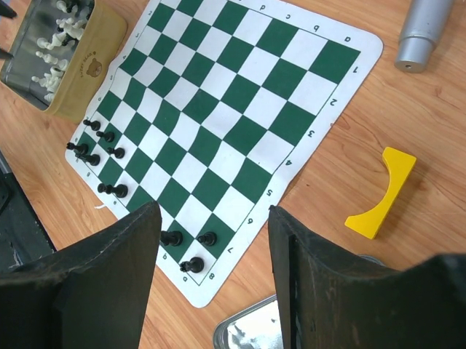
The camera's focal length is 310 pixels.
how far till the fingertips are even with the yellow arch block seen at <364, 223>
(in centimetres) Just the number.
5.0
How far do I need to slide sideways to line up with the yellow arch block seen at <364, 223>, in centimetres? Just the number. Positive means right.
+12.0
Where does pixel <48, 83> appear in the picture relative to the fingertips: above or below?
above
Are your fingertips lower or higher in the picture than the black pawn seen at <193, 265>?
higher
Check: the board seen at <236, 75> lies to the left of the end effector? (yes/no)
no
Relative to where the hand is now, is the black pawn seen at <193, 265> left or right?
left
